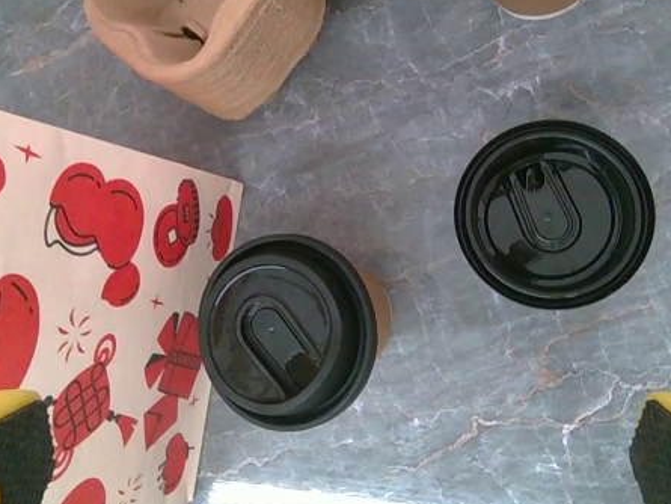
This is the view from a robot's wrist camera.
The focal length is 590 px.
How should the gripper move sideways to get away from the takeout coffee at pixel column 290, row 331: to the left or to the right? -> right
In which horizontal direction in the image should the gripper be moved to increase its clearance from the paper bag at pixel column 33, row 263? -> right
